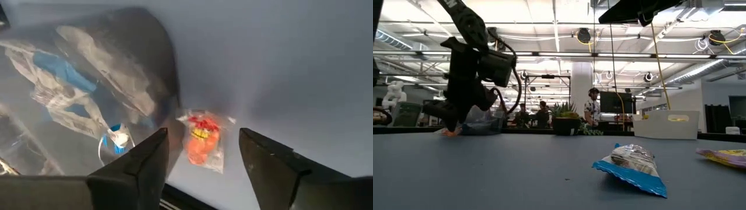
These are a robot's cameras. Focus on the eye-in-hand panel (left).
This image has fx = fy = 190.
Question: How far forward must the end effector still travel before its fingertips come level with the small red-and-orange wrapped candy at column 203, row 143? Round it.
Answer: Roughly 1 centimetre.

